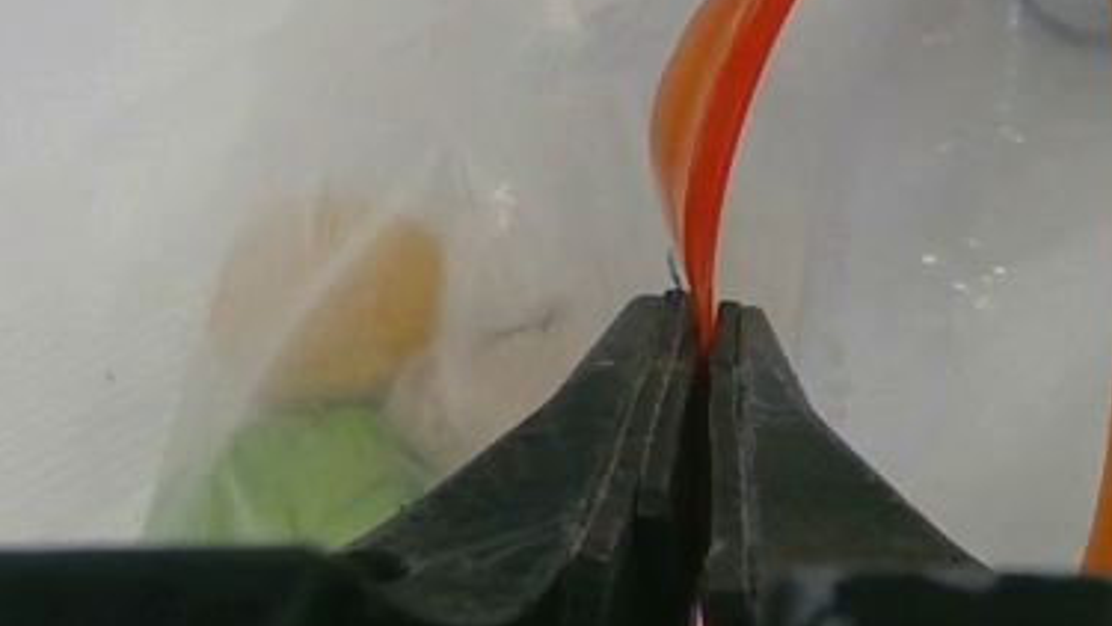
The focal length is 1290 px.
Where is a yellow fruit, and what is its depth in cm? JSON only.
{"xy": [327, 301], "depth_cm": 37.0}
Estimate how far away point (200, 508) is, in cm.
33.9
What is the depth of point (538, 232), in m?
0.39
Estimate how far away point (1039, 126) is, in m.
0.45
